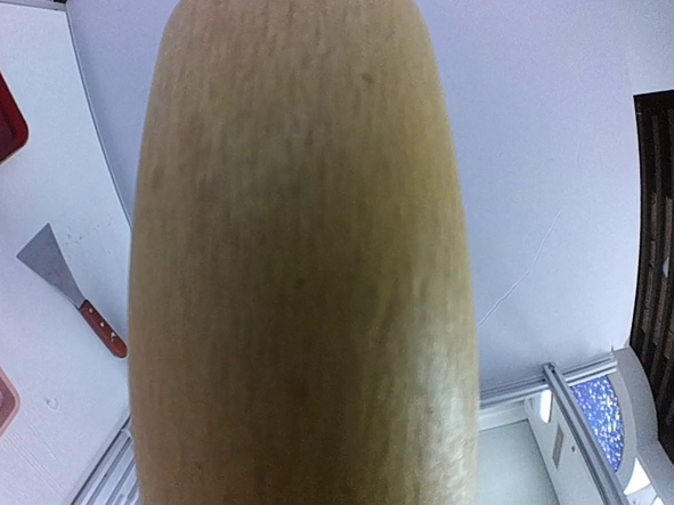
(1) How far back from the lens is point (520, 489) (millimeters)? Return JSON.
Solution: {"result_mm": 3679}
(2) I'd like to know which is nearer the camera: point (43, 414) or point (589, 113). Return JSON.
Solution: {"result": "point (43, 414)"}
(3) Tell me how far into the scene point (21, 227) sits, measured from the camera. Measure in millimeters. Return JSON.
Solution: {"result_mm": 405}
